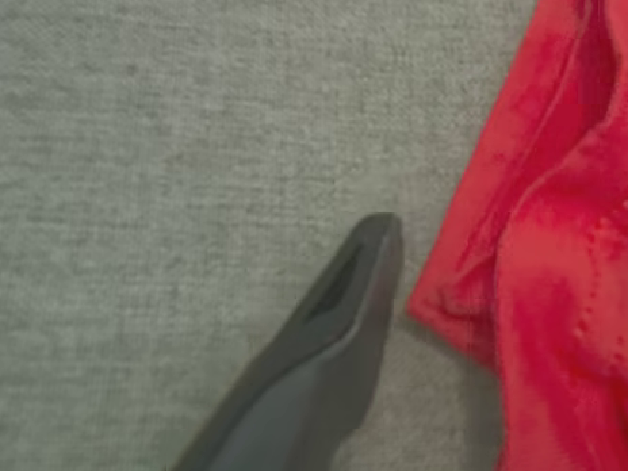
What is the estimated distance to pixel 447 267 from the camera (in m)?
0.094

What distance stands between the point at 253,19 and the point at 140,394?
0.058 metres

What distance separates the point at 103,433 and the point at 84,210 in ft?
0.095

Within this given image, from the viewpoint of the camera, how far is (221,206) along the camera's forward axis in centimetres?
9.8

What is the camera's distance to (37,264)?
96 mm

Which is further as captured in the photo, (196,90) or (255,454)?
(196,90)

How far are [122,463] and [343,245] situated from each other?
0.119ft

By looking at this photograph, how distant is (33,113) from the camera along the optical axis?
0.103m

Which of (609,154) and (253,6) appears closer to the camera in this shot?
(609,154)

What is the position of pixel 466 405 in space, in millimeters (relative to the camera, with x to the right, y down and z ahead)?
(20, 23, 88)

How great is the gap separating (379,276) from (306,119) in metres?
0.028

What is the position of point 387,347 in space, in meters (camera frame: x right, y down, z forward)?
(0.010, 0.015, 0.091)

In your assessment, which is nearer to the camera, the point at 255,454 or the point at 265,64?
the point at 255,454

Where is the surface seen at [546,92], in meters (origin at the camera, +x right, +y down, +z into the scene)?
(0.036, -0.023, 0.101)

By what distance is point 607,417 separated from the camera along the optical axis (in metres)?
0.081

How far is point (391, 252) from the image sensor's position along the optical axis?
0.092m

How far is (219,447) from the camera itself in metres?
0.072

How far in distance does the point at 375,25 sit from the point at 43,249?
0.057 m

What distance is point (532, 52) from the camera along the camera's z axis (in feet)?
0.341

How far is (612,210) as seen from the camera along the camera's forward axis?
0.297ft
